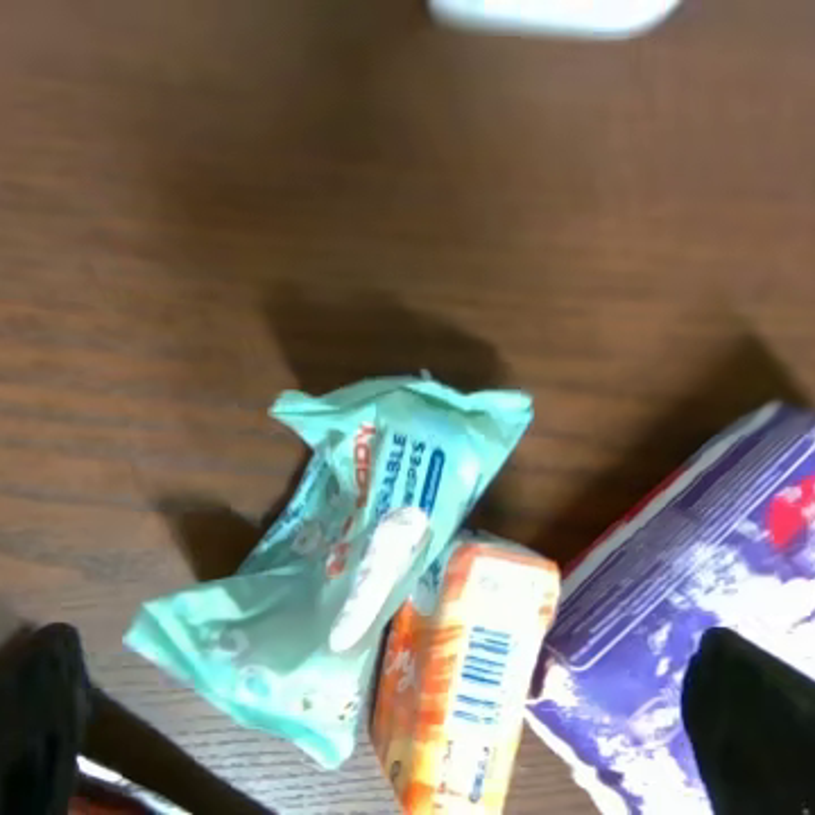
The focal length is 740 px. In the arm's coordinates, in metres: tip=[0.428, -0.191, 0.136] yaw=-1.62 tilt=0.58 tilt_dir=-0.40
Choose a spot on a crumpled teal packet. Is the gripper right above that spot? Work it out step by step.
Crumpled teal packet: at (329, 564)
Where the gripper would land: (286, 564)
Gap right in the picture ≈ 0.010 m
Gap up in the picture ≈ 0.001 m
Picture right, in the arm's axes = (cos(yaw), sin(yaw)) = (cos(-1.62), sin(-1.62)) = (-0.049, -0.999)
Picture up, in the arm's axes = (-sin(yaw), cos(yaw)) = (0.999, -0.049)
Move = gap right × picture right + gap up × picture up = 0.010 × (-0.049, -0.999) + 0.001 × (0.999, -0.049) = (0.001, -0.010) m
Goal = tip + move = (0.428, -0.191) + (0.001, -0.010) = (0.429, -0.201) m
Length of the move = √(0.001² + (-0.010)²) = 0.010 m
Lined up (within 0.02 m)? 0.010 < 0.02, so yes
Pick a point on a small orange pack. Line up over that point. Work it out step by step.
Small orange pack: at (460, 666)
Where the gripper would land: (286, 564)
Gap right in the picture ≈ 0.041 m
Gap up in the picture ≈ -0.023 m
Picture right, in the arm's axes = (cos(yaw), sin(yaw)) = (cos(-1.62), sin(-1.62)) = (-0.049, -0.999)
Picture up, in the arm's axes = (-sin(yaw), cos(yaw)) = (0.999, -0.049)
Move = gap right × picture right + gap up × picture up = 0.041 × (-0.049, -0.999) + (-0.023) × (0.999, -0.049) = (-0.025, -0.040) m
Goal = tip + move = (0.428, -0.191) + (-0.025, -0.040) = (0.403, -0.231) m
Length of the move = √((-0.025)² + (-0.040)²) = 0.047 m
Lined up already (within 0.02 m)? 0.047 ≥ 0.02, so no
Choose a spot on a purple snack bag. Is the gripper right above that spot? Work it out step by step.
Purple snack bag: at (807, 601)
Where the gripper would land: (286, 564)
Gap right in the picture ≈ 0.133 m
Gap up in the picture ≈ -0.007 m
Picture right, in the arm's axes = (cos(yaw), sin(yaw)) = (cos(-1.62), sin(-1.62)) = (-0.049, -0.999)
Picture up, in the arm's axes = (-sin(yaw), cos(yaw)) = (0.999, -0.049)
Move = gap right × picture right + gap up × picture up = 0.133 × (-0.049, -0.999) + (-0.007) × (0.999, -0.049) = (-0.014, -0.133) m
Goal = tip + move = (0.428, -0.191) + (-0.014, -0.133) = (0.414, -0.324) m
Length of the move = √((-0.014)² + (-0.133)²) = 0.134 m
Lined up (within 0.02 m)? 0.134 ≥ 0.02, so no
